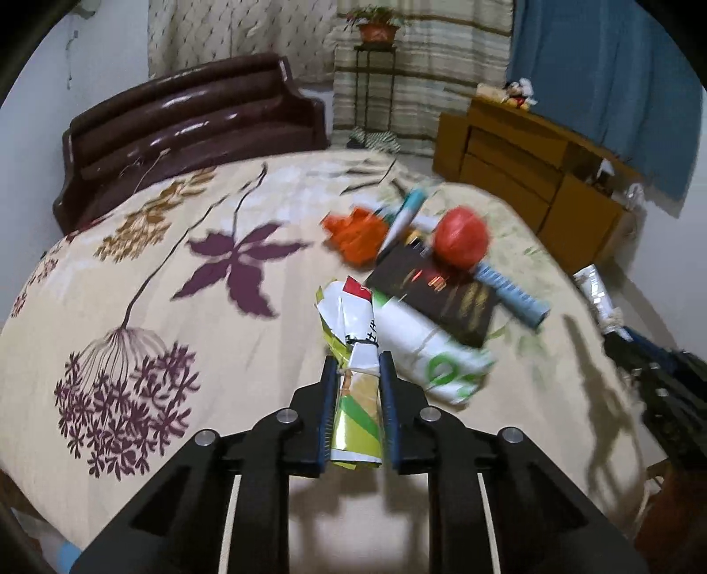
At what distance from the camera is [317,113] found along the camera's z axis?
1483mm

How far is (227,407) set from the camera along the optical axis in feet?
0.444

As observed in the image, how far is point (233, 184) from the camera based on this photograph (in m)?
0.359

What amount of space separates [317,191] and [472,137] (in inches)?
59.64

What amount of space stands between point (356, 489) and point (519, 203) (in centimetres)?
152.2

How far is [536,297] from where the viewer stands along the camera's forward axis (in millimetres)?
201

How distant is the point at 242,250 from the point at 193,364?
11.6 cm

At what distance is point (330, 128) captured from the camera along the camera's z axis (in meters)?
2.062

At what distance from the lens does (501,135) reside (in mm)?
1109

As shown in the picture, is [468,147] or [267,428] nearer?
[267,428]

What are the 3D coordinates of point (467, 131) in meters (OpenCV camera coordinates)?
(0.674, -1.015, 1.342)

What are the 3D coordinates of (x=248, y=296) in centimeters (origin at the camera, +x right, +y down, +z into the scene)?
(-8.3, -0.1, 19.3)

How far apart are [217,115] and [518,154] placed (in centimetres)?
197.7

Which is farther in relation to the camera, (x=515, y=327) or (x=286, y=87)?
(x=286, y=87)

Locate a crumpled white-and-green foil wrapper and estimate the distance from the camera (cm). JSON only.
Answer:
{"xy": [353, 353], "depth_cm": 11.1}

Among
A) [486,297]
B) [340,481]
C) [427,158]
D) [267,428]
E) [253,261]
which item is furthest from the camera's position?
[427,158]

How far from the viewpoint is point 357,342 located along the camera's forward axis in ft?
0.379

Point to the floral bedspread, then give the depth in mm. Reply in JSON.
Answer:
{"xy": [176, 273], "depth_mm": 208}

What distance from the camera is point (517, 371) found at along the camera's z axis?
0.156 metres
